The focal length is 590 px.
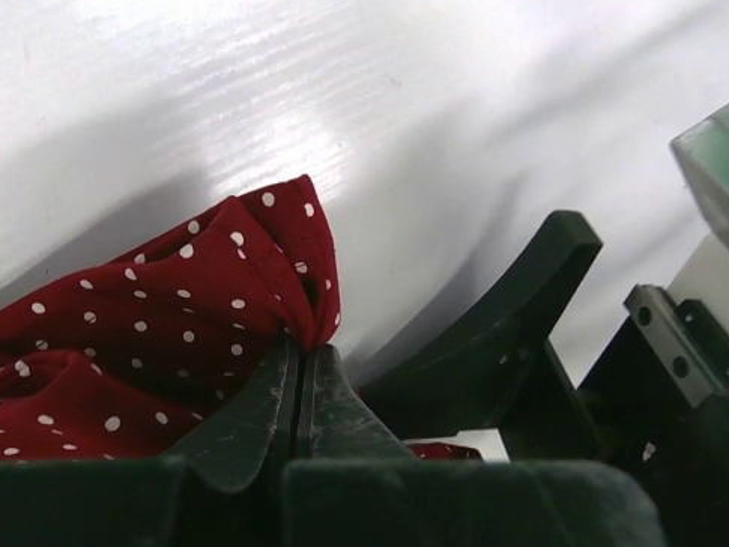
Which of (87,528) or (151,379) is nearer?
(87,528)

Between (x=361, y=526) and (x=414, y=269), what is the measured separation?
19.3 centimetres

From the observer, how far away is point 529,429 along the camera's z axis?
22.2 centimetres

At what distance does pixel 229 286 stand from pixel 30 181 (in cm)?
6.2

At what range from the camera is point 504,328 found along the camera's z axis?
0.204 m

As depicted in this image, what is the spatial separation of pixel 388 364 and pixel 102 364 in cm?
11.5

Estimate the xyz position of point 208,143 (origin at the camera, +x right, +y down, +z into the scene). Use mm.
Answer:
(-45, -37, 167)

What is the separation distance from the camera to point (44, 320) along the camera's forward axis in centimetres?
14.3

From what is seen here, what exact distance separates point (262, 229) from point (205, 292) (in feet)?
0.069

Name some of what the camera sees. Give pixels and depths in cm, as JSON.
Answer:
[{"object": "red skirt", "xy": [130, 332], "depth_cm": 14.7}]

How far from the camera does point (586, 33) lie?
22.6cm

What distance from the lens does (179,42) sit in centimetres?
15.4

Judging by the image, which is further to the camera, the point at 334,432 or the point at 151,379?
the point at 151,379

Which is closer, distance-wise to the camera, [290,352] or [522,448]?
[290,352]

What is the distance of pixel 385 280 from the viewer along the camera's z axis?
21.8cm

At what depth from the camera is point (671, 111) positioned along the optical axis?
0.877ft

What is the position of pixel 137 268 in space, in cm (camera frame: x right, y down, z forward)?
(-5.4, -0.1, 13.7)

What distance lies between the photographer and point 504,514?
32mm
